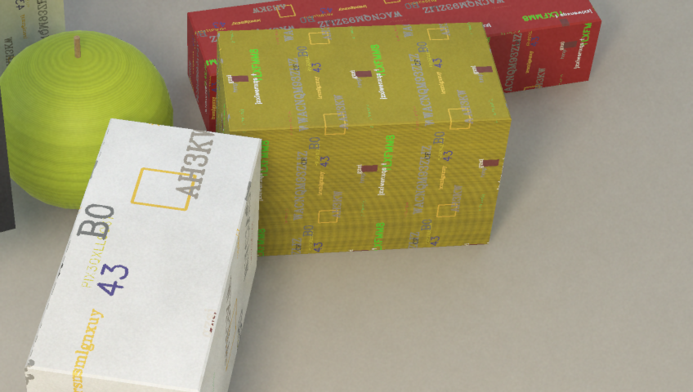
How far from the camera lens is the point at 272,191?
689 mm

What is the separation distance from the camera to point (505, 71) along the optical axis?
0.79 metres

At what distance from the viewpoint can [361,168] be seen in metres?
0.69

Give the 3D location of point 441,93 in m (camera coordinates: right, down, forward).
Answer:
(0.039, -0.042, 0.685)

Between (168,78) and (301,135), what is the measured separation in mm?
147

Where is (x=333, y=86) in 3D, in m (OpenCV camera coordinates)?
(-0.006, -0.045, 0.684)

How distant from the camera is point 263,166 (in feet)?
2.23

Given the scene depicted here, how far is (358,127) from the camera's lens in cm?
67.0

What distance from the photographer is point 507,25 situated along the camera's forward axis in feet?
2.55

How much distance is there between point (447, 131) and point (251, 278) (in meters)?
0.10

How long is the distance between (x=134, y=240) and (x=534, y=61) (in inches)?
10.17

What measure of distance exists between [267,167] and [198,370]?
12.9 cm

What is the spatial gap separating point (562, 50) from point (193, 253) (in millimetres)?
258

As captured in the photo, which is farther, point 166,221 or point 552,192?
point 552,192

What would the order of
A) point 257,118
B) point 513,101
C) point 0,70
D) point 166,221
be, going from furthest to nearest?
point 513,101 → point 0,70 → point 257,118 → point 166,221

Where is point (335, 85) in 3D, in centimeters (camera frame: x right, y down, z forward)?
(-0.5, -4.6, 68.5)

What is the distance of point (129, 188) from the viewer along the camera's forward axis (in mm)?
634

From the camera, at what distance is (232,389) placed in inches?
26.20

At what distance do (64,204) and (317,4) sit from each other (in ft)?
0.53

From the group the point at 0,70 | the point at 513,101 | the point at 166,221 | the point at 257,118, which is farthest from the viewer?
the point at 513,101

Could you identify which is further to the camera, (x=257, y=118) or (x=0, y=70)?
(x=0, y=70)

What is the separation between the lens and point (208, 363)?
58.4 centimetres

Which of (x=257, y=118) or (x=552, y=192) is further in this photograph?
(x=552, y=192)
